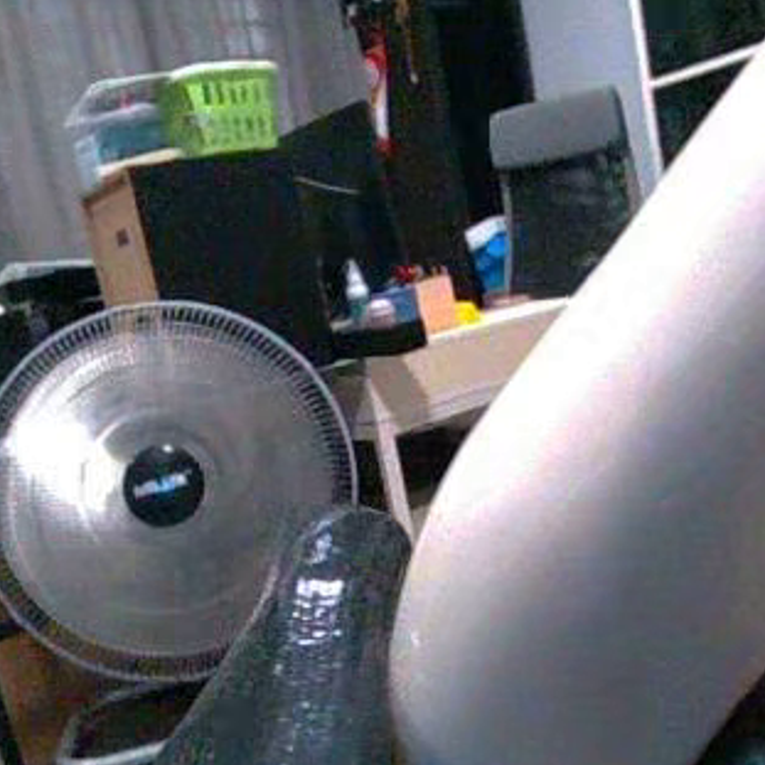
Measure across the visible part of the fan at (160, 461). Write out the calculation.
Real size ≈ 41.3 cm
Opposite edges: (24, 625), (269, 332)
Size in the image = sqrt((269 - 24)^2 + (625 - 332)^2) = 382 px
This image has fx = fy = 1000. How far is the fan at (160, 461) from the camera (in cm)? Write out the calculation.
Depth = focal length * real size / size in the image = 1000 * 41.3 / 382 = 108.1 cm
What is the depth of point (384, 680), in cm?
6.5
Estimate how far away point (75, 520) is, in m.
1.061
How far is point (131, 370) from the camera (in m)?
1.093
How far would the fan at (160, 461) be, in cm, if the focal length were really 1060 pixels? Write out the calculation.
Depth = focal length * real size / size in the image = 1060 * 41.3 / 382 = 114.6 cm
